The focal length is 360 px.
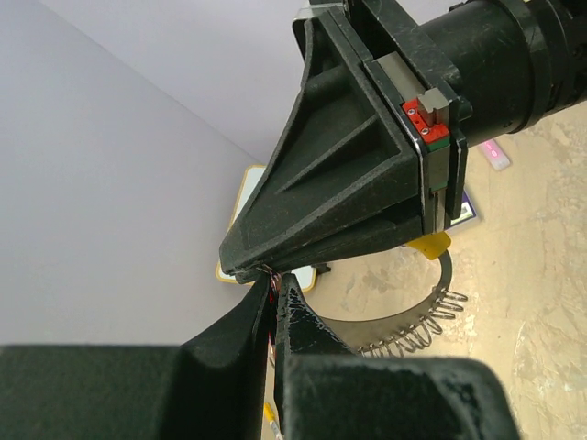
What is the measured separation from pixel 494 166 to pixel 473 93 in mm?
522

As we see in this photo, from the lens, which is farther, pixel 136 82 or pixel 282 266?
pixel 136 82

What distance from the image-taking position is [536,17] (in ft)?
0.409

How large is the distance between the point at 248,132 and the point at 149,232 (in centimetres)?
33.3

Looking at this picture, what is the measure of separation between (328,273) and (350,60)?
2.015ft

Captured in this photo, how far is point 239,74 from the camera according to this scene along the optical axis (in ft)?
2.334

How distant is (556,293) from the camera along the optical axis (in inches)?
17.78

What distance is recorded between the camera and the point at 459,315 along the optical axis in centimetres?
52.0

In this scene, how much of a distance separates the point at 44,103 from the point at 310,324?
710 mm

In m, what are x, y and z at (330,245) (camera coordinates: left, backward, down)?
(-0.012, -0.135, 0.008)

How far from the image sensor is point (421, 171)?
113 millimetres

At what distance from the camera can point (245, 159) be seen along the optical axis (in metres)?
0.913

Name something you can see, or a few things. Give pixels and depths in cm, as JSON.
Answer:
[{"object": "keys", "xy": [271, 286], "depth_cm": 12.6}, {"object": "yellow segment", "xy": [431, 246], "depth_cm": 16.5}]

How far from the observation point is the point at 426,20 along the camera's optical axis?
555 mm

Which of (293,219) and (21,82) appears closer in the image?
(293,219)

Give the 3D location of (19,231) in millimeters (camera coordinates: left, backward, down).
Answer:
(424, -538, 13)

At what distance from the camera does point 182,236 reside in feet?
2.430
